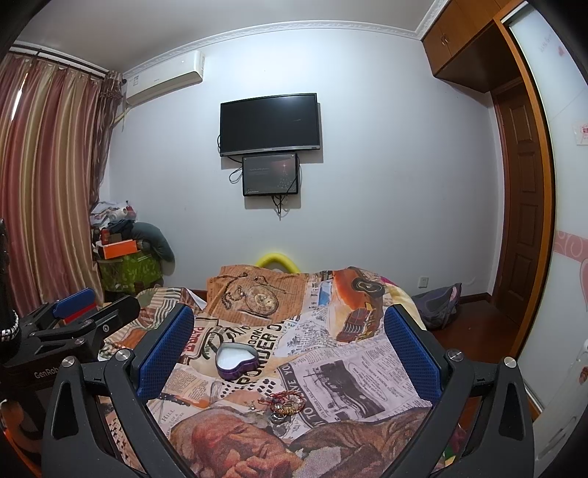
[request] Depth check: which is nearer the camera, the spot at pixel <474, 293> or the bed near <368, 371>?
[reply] It's the bed near <368, 371>.
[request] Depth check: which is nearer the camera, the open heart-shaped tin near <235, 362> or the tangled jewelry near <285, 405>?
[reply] It's the tangled jewelry.
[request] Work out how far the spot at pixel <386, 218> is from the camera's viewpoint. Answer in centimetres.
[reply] Around 156.8 centimetres.
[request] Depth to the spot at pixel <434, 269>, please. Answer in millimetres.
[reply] The spot at pixel <434, 269> sits about 1597 millimetres away.
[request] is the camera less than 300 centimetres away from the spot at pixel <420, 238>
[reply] yes
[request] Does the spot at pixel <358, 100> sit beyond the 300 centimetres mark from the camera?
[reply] no
